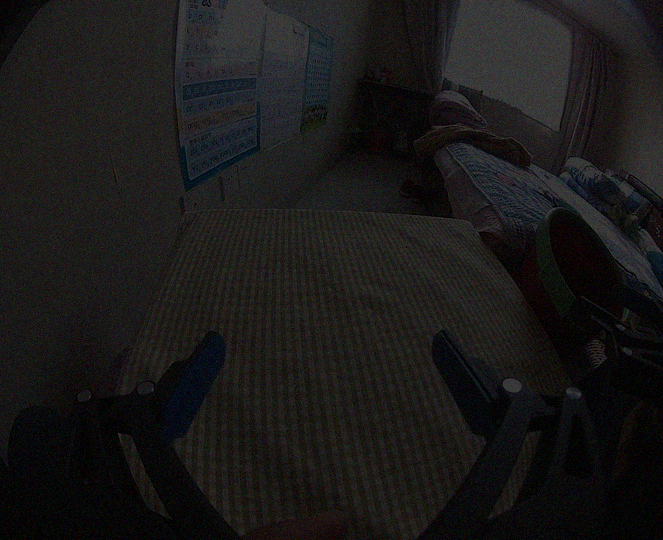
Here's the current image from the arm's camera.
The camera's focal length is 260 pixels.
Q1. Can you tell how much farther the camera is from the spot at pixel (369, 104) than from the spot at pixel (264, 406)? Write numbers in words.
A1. One thousand eight hundred ninety-three millimetres.

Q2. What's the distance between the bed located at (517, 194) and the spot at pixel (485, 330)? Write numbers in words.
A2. Five hundred sixty-seven millimetres.

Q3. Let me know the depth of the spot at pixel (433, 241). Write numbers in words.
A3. Four hundred fourteen millimetres.

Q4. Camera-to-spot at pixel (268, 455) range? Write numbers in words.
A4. One hundred fifty-seven millimetres.

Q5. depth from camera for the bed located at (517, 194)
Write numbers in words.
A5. Five hundred ninety-seven millimetres.

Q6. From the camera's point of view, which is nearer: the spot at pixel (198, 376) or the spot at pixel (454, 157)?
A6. The spot at pixel (198, 376).

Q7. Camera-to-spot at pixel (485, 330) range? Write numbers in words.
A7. Two hundred seventy-four millimetres.

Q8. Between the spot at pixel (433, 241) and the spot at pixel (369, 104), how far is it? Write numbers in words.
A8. Two thousand two hundred seventeen millimetres.

